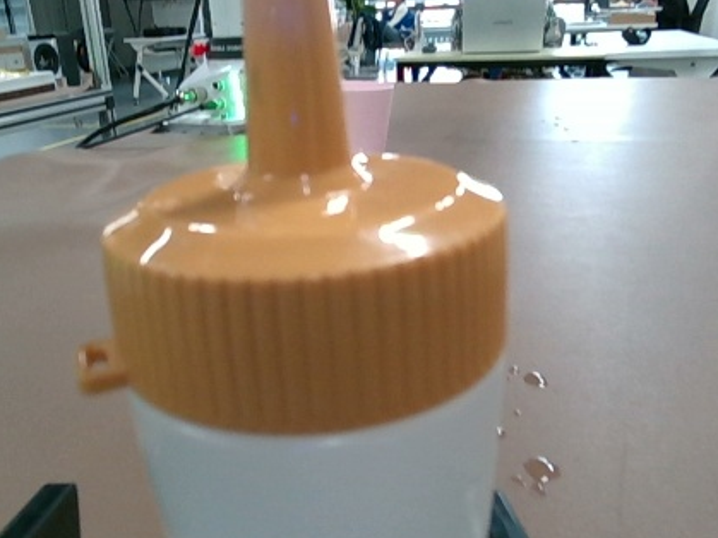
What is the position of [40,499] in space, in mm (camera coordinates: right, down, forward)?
(-67, 48, 135)

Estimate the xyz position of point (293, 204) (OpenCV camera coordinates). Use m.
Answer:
(-0.010, -0.009, 0.097)

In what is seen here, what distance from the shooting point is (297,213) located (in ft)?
0.314

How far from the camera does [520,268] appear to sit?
49.1 cm

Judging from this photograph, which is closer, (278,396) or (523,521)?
(278,396)

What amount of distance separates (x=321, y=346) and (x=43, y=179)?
0.816 meters

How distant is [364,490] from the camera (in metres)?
0.102

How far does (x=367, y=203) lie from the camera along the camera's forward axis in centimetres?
9.8

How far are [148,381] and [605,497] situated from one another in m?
0.220

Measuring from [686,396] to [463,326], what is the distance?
0.275 m

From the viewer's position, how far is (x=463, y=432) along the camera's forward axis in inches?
4.30

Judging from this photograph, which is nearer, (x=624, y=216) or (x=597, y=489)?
(x=597, y=489)

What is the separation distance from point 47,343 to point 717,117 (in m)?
1.061

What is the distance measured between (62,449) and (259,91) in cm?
25.6

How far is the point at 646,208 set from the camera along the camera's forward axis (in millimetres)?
627

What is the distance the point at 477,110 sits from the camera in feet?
4.007

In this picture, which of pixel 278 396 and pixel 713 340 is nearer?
pixel 278 396

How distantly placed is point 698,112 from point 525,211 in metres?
0.672

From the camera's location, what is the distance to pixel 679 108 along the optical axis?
1165mm

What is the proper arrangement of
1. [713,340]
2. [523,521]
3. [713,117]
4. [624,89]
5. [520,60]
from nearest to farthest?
[523,521], [713,340], [713,117], [624,89], [520,60]

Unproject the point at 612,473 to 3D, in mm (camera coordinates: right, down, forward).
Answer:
(103, 84, 276)

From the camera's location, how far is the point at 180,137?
1043 mm

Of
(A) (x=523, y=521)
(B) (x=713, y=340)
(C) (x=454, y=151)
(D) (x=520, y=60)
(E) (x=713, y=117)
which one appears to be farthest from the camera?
(D) (x=520, y=60)
